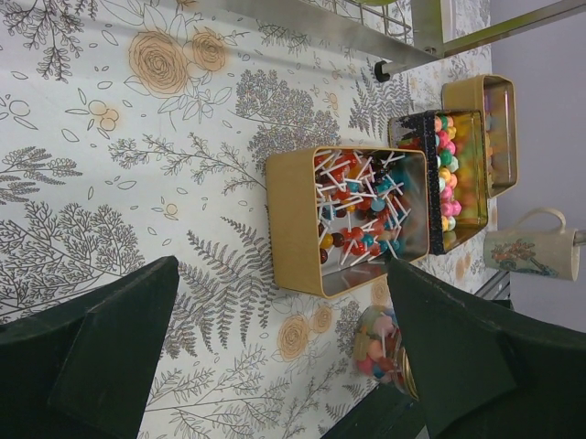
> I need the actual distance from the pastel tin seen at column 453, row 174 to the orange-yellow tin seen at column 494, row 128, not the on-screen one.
approx. 18.7 cm
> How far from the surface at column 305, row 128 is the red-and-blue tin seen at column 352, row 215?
approx. 10.4 cm
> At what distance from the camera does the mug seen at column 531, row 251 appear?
approx. 63.4 cm
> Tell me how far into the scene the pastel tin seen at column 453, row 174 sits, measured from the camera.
approx. 55.3 cm
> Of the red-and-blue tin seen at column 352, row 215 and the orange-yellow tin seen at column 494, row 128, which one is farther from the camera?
the orange-yellow tin
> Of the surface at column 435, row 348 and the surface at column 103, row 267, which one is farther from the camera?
the surface at column 103, row 267
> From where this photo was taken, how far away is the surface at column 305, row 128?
approx. 32.4 cm
